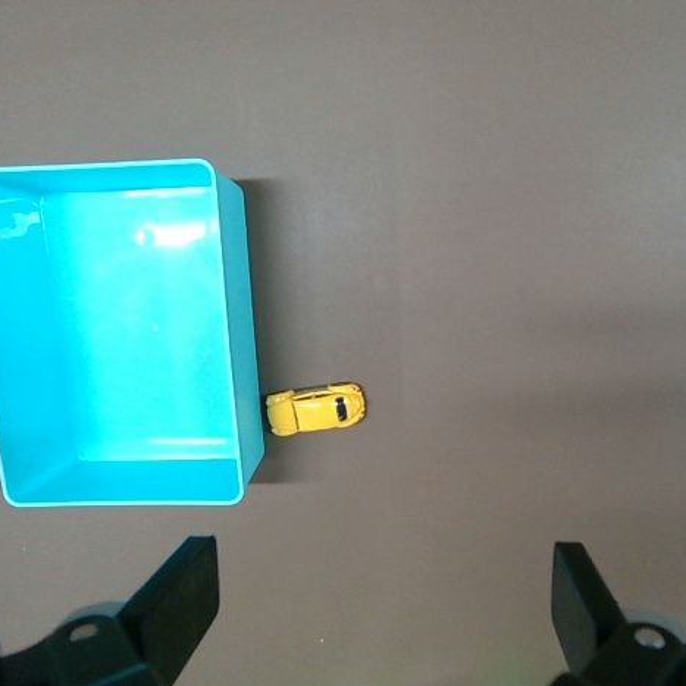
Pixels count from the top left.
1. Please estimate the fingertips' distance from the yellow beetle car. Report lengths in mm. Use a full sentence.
The distance from the fingertips to the yellow beetle car is 443 millimetres.
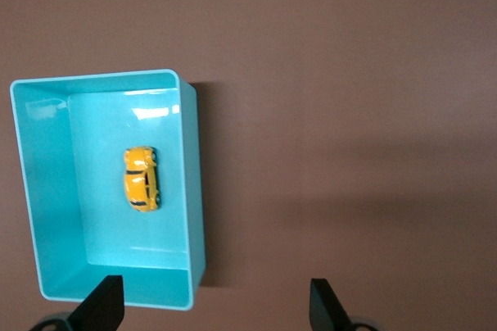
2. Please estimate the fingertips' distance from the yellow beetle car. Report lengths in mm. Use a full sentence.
The distance from the fingertips to the yellow beetle car is 359 millimetres.
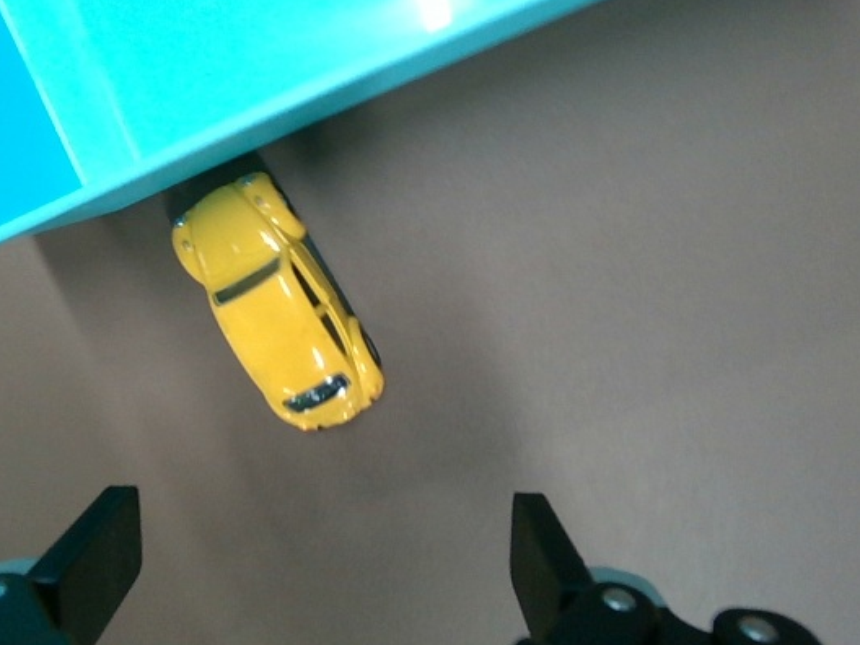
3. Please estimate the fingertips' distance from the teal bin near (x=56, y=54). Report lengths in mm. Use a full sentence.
The distance from the fingertips to the teal bin is 214 millimetres.
